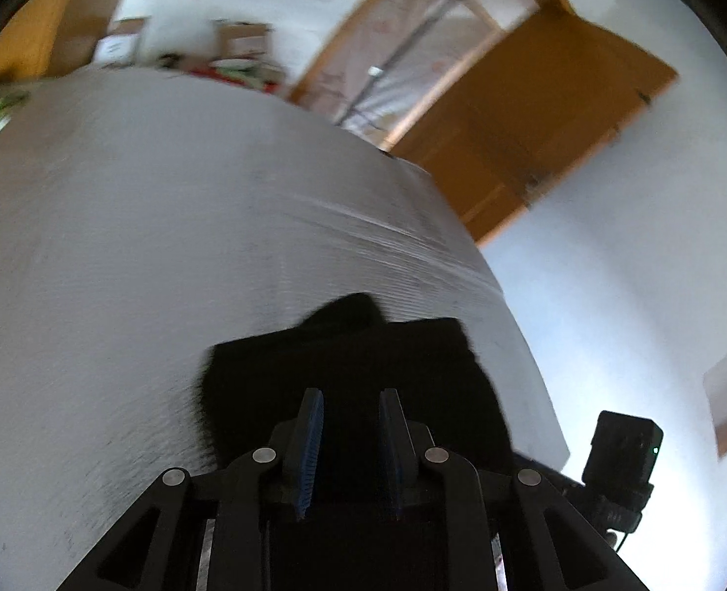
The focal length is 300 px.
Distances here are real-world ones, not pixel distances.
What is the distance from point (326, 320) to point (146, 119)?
1.055 feet

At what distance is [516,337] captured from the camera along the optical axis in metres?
0.49

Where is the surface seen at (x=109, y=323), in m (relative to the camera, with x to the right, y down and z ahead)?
(-0.152, 0.013, 0.135)

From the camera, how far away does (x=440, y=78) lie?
1.58m

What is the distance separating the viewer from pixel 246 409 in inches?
6.07

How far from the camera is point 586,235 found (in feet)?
3.67

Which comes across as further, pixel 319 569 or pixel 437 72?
pixel 437 72

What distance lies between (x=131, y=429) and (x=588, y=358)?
4.952 feet

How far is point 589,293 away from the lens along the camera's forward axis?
1104mm

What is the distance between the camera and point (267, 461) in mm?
72

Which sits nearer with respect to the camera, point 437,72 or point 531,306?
point 531,306

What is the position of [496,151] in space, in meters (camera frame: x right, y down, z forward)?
(0.640, -0.705, 1.251)

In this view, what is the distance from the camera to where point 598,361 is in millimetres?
1037

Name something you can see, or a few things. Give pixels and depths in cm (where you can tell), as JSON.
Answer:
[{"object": "black garment", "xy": [356, 359]}, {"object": "grey quilted table", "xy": [135, 275], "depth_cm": 16.1}, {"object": "wooden door", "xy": [529, 128], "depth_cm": 110.9}]

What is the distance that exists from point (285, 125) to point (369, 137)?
67.62 inches

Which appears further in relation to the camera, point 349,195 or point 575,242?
point 575,242

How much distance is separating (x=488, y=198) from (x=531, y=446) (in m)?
1.20

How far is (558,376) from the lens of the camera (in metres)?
1.18
